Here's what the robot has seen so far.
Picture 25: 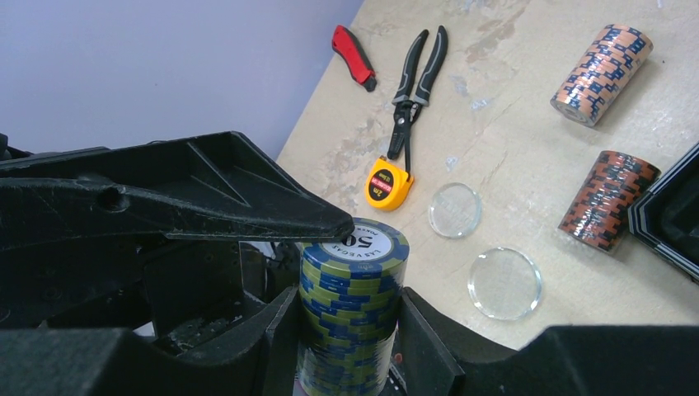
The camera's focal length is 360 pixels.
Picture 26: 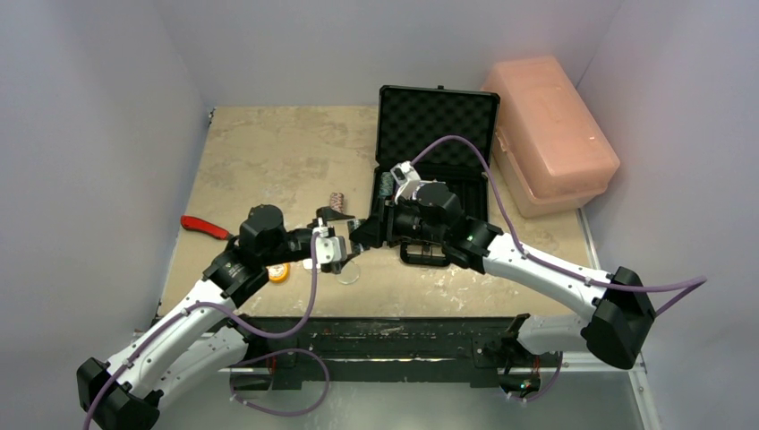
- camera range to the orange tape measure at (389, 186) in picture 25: 42.5cm
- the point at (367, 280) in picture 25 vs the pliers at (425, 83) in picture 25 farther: The pliers at (425, 83) in picture 25
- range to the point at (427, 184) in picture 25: 41.3cm
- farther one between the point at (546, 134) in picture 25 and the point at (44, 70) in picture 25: The point at (44, 70) in picture 25
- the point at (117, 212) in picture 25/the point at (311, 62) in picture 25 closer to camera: The point at (117, 212) in picture 25
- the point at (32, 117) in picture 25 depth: 47.7cm
